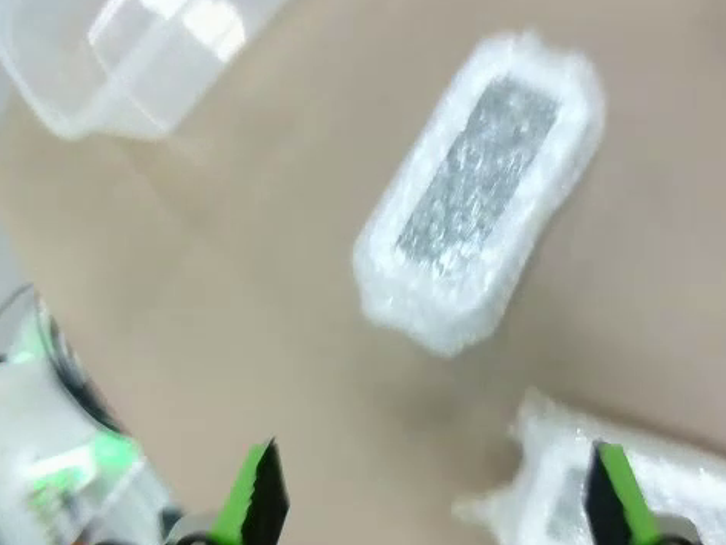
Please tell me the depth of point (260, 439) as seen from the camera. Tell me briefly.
The camera sees point (260, 439) at a depth of 358 mm.
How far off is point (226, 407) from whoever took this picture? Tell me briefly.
Along the camera's viewing axis, point (226, 407) is 367 mm out.
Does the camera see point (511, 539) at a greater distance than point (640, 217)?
no
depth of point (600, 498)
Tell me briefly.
Point (600, 498) appears at a camera distance of 113 mm.
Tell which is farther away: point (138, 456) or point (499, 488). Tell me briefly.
Between point (138, 456) and point (499, 488), the greater distance from the camera belongs to point (138, 456).
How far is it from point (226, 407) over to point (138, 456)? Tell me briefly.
The actual distance between point (226, 407) and point (138, 456) is close to 270 mm.
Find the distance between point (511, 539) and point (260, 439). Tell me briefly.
From point (511, 539) to point (260, 439) it is 180 mm.
